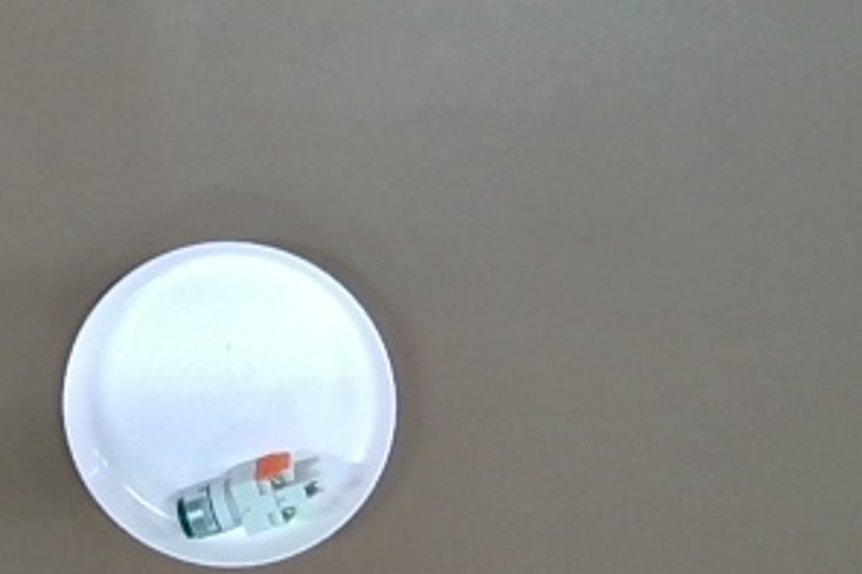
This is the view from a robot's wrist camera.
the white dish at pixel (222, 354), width 183 mm.
